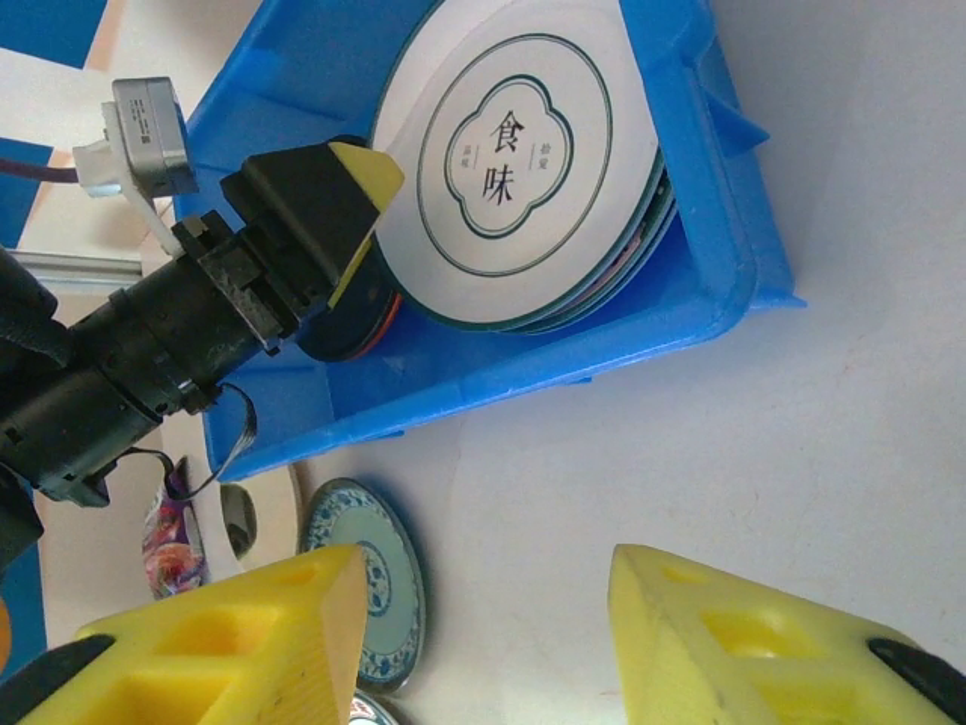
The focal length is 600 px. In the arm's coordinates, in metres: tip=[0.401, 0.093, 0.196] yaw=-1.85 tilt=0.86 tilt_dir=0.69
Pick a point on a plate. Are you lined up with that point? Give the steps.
Plate: pixel (347, 514)
Spot straight below the gripper: (818, 445)
Gap right in the image: about -0.317 m
Gap up in the image: about -0.089 m
Image right, in the arm's axes = (cos(yaw), sin(yaw)) = (cos(-1.85), sin(-1.85)) = (-0.276, -0.961)
Image up, in the arm's axes = (-sin(yaw), cos(yaw)) = (0.961, -0.276)
Move = gap right * image right + gap up * image up = -0.317 * (-0.276, -0.961) + (-0.089) * (0.961, -0.276) = (0.002, 0.329) m
New position = tip + move = (0.401, 0.093) + (0.002, 0.329) = (0.403, 0.422) m
Length of the move = sqrt(0.002^2 + 0.329^2) = 0.329 m
Lined up (within 0.02 m)? 0.329 >= 0.02, so no
